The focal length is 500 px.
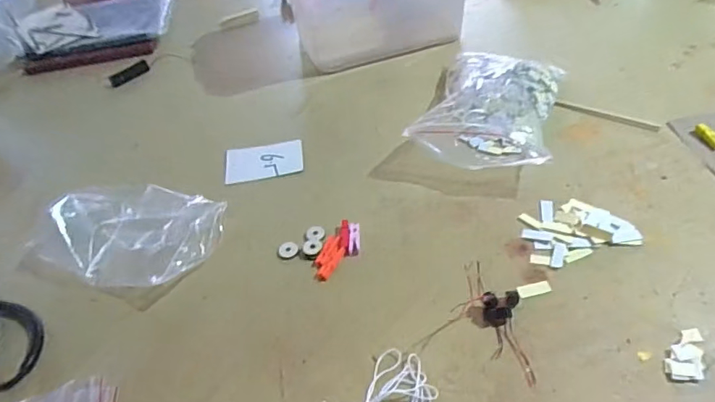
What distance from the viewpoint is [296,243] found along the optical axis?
490 mm

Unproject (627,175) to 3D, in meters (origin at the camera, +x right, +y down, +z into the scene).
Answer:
(0.281, -0.026, 0.514)

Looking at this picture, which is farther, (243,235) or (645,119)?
(645,119)

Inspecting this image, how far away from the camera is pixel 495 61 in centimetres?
62.1

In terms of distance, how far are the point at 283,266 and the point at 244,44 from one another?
51.5 centimetres

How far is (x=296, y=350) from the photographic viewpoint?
0.41 meters

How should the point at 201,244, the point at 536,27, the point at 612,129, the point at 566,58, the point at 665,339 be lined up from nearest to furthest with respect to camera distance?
the point at 665,339
the point at 201,244
the point at 612,129
the point at 566,58
the point at 536,27

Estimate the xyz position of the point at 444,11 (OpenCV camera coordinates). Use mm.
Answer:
(126, -273, 736)

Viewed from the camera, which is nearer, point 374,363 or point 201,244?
point 374,363

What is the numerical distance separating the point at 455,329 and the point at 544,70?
37.1 cm

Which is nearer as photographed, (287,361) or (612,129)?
(287,361)

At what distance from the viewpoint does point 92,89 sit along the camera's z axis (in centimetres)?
78.9

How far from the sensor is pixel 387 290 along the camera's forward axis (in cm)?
44.3

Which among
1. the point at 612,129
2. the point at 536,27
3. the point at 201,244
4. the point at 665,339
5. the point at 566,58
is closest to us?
the point at 665,339

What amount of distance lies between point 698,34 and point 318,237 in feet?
2.02

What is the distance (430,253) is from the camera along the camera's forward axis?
465mm

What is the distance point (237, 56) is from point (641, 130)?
0.61 m

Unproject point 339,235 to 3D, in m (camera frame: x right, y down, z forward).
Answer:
(-0.018, 0.035, 0.491)

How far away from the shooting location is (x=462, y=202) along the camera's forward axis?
0.51 meters

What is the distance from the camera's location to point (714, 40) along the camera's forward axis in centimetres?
67.4

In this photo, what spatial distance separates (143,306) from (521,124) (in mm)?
445

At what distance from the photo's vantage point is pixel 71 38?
884 mm

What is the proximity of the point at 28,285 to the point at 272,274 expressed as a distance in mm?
254
